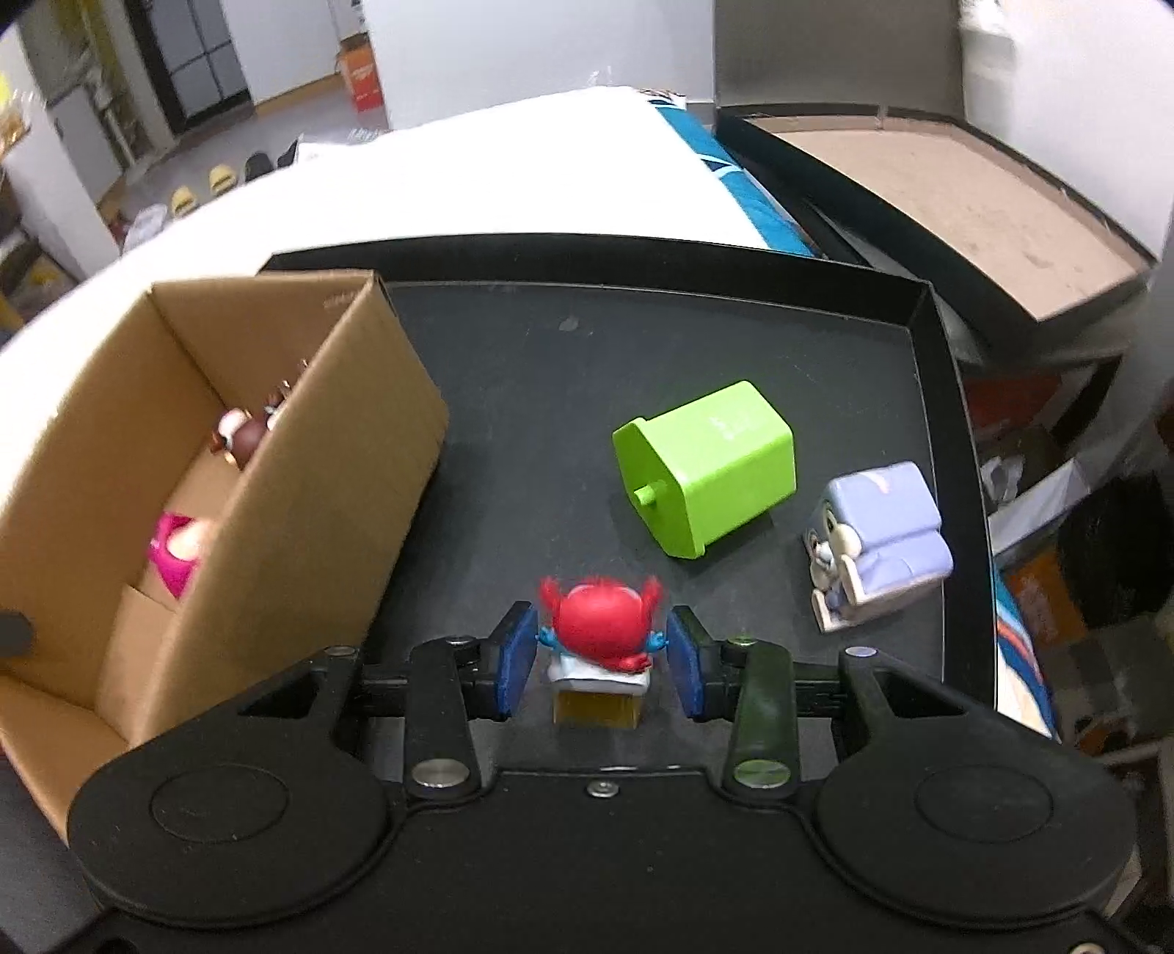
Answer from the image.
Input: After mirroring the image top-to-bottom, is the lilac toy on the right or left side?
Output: right
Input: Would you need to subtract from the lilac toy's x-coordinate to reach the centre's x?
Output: yes
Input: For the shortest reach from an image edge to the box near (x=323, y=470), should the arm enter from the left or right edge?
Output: left
